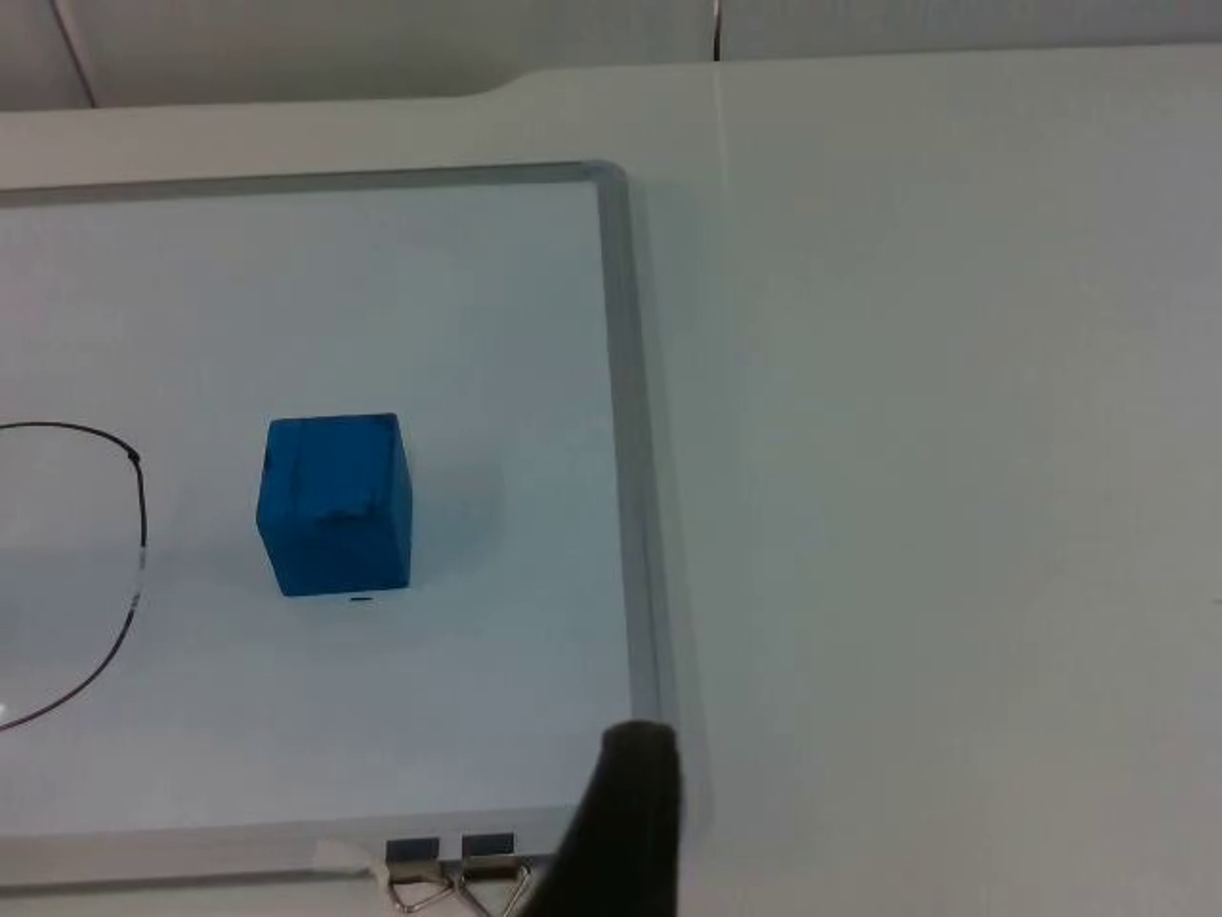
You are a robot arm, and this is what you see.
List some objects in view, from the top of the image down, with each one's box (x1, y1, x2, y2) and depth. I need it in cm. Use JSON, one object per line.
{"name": "whiteboard", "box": [0, 164, 664, 883], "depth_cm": 41.9}
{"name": "blue cube", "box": [256, 415, 412, 596], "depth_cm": 41.7}
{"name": "black binder clip", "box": [456, 833, 531, 917], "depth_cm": 38.2}
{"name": "black binder clip", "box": [386, 837, 454, 915], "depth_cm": 38.3}

